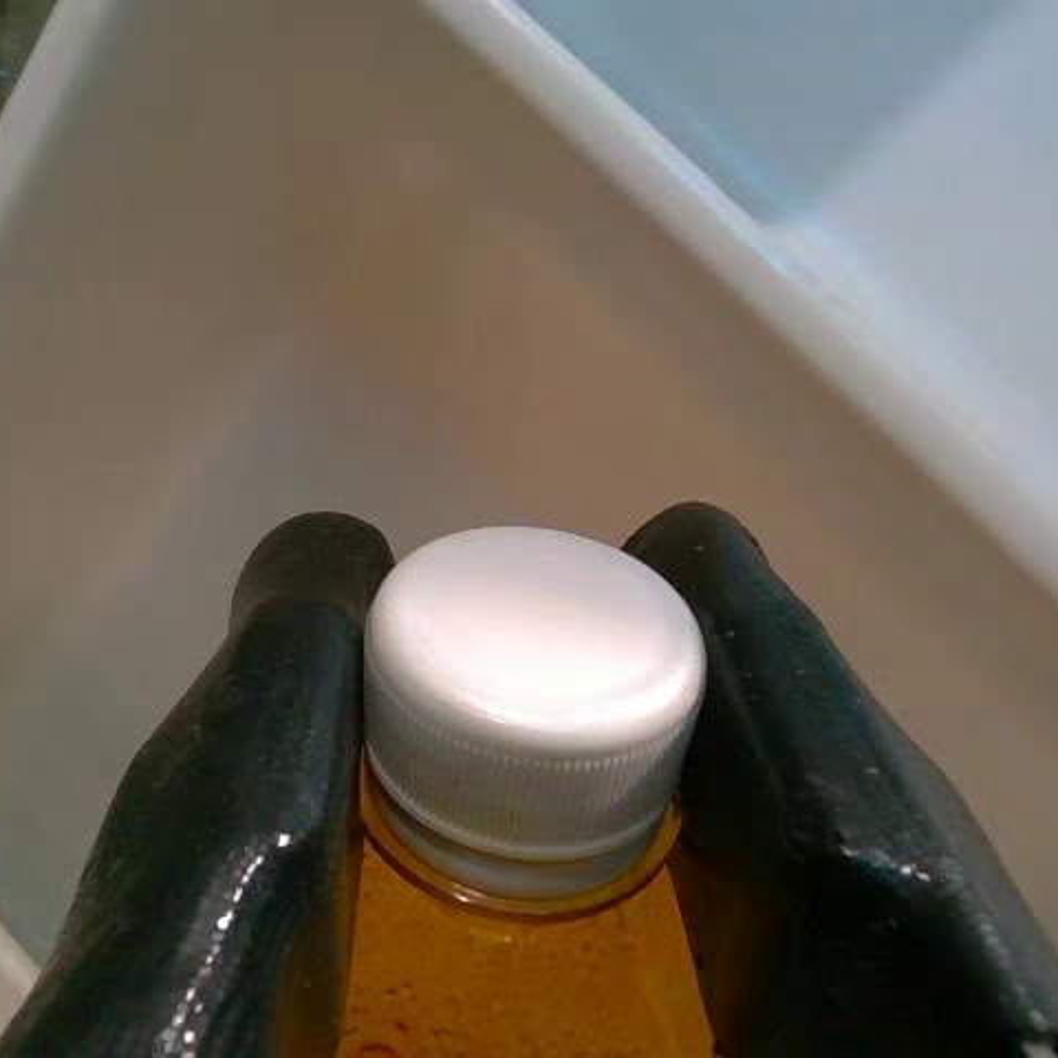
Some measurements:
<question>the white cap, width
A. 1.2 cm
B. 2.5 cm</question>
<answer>B</answer>
